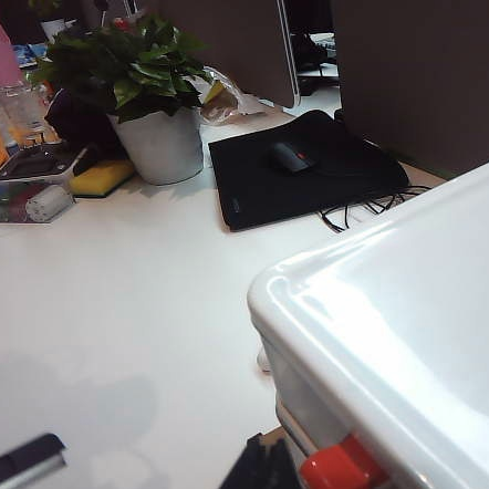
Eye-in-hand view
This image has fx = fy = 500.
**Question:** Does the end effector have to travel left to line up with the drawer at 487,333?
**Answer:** no

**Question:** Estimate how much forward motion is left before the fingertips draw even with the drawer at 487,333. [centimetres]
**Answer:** 4.8 centimetres

